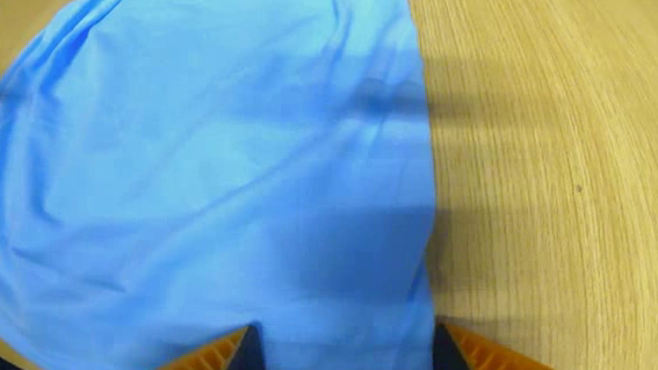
- For this photo, is the point at (281, 349) or the point at (209, 137) closer to the camera?
- The point at (281, 349)
- From where the camera is, is the point at (240, 180) the more distant one compared to the point at (105, 17)? (yes/no)
- No
- Of the two, the point at (167, 231) and the point at (411, 346), which is closest to the camera?
- The point at (411, 346)
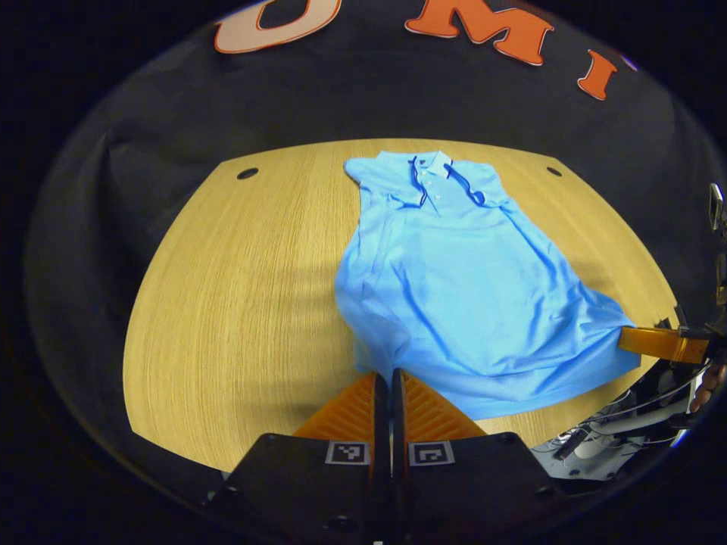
- For this photo, is the point at (236, 193) or the point at (295, 324) closer to the camera?
- The point at (295, 324)
- From where the camera is, is the point at (229, 120) the more distant one compared to the point at (531, 369)? (yes/no)
- Yes
- Of the two, the point at (463, 182) and the point at (378, 418), which is closest to the camera?
- The point at (378, 418)
